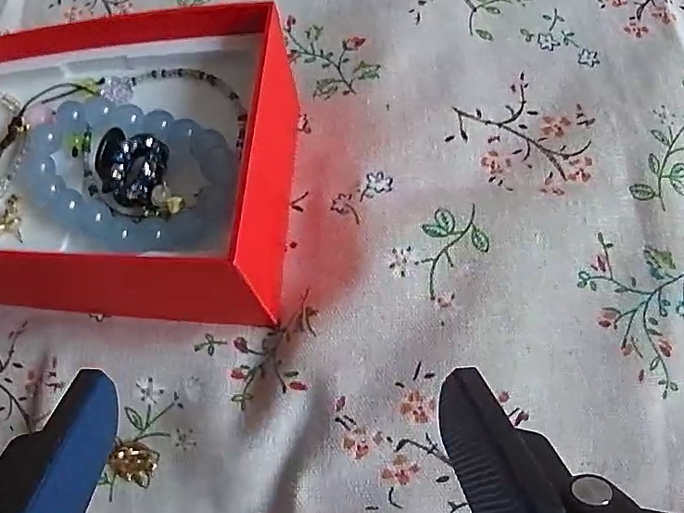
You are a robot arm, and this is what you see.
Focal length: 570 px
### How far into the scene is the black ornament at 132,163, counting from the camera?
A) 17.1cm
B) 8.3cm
A

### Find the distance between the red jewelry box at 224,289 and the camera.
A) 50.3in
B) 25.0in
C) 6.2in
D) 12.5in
C

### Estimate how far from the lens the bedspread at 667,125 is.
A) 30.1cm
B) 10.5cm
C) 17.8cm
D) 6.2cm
C

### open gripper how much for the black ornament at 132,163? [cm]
2.2cm.

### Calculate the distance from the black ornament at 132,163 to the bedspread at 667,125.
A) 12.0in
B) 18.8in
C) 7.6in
C

